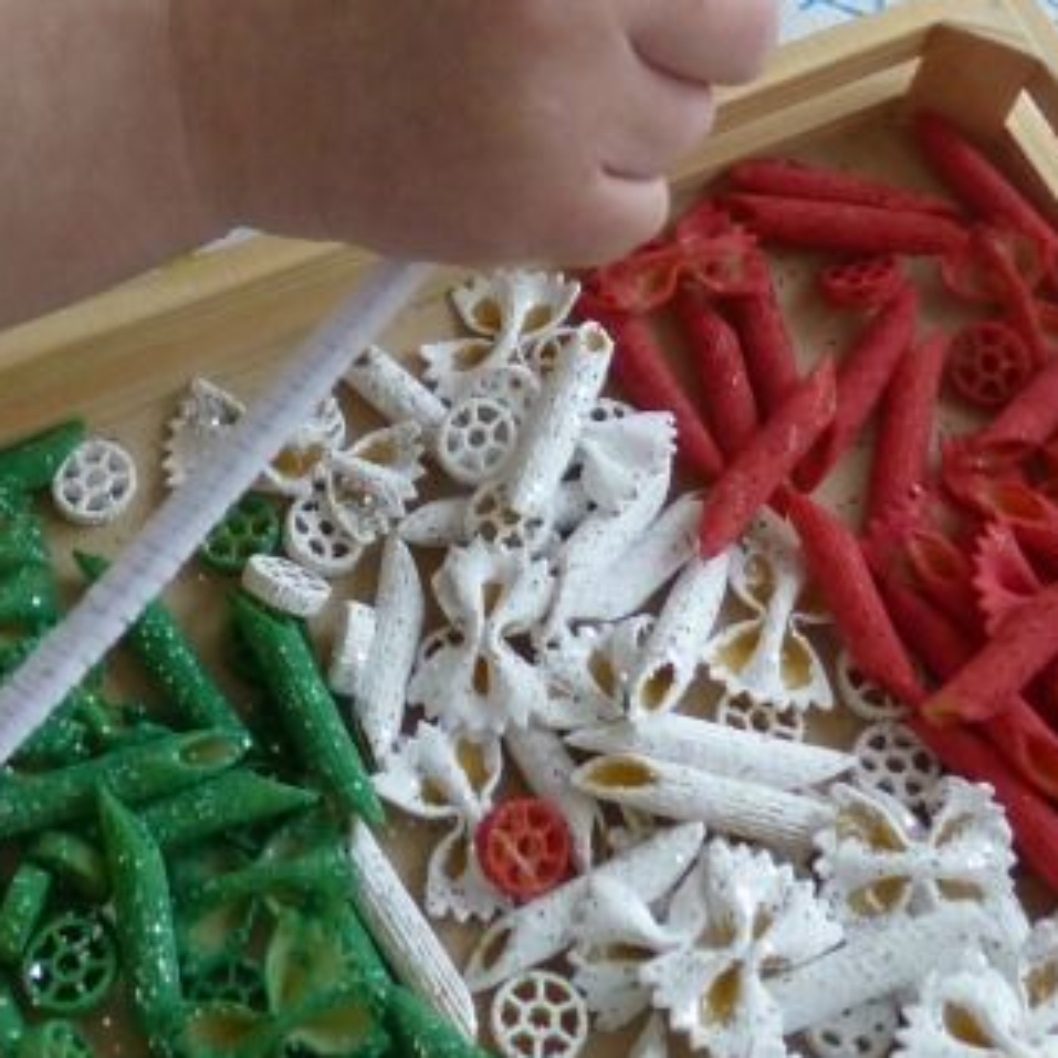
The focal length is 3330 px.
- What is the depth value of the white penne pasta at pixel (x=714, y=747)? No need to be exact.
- ~562mm
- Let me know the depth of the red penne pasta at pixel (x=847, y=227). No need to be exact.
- ~616mm
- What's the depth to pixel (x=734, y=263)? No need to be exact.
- ~611mm
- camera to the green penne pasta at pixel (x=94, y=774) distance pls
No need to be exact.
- ~553mm
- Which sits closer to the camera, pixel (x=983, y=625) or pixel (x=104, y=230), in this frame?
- pixel (x=104, y=230)
